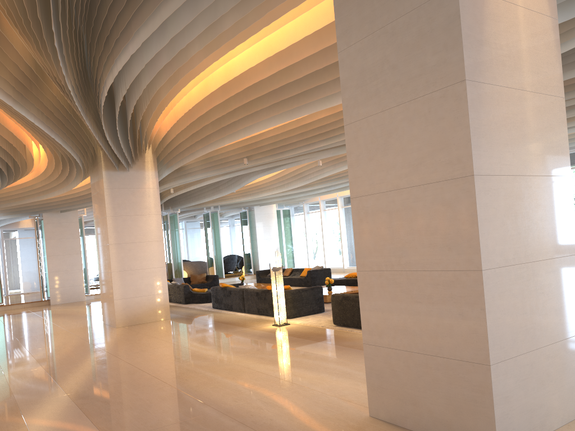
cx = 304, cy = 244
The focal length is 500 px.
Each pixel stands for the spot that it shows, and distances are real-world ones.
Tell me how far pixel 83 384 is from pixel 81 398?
0.65m

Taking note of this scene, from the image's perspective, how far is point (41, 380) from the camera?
21.9 ft

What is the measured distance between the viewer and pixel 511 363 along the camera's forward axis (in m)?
3.38

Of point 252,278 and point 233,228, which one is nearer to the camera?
point 252,278

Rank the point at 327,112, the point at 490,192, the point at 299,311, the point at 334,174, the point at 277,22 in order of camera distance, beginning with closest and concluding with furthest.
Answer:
the point at 490,192 → the point at 277,22 → the point at 327,112 → the point at 299,311 → the point at 334,174

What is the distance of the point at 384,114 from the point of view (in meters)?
3.87

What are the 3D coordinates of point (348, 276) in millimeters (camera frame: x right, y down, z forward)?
(1365, 993, 15361)

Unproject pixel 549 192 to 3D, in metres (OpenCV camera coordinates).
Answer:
(1.85, -0.39, 3.76)

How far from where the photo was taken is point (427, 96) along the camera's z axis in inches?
138

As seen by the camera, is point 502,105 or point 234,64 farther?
point 234,64

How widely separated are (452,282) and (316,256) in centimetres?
2142

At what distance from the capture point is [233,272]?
28460mm

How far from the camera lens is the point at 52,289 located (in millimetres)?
19032

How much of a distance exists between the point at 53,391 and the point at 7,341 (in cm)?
555

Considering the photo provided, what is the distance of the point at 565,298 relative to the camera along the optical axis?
3.83 meters

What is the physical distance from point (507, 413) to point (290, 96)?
5.66m

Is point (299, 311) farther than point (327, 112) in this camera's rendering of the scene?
Yes

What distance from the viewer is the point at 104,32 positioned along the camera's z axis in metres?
5.04

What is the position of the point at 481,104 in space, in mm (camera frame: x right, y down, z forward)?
(1182, -934, 3331)

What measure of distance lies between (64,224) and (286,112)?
47.9 ft

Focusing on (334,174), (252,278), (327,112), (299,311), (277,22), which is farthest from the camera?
(252,278)

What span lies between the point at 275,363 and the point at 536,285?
3.73 meters

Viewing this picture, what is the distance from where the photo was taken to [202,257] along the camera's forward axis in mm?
30769
